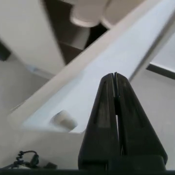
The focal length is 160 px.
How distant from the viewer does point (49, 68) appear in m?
0.87

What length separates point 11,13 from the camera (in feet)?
1.62

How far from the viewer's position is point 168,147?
748 millimetres

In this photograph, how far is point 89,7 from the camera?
0.41 metres

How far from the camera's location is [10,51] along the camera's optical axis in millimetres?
994

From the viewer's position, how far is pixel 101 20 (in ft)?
1.30

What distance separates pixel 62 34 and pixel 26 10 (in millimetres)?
237

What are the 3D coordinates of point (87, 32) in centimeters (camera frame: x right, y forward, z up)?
(0.0, 64.7, 22.4)

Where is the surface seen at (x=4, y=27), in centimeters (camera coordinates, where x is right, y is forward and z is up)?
(-29.8, 60.3, 21.8)

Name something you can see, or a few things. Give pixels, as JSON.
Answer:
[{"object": "door panel", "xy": [94, 72]}]

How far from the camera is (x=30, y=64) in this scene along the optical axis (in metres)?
0.95

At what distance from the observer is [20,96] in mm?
940
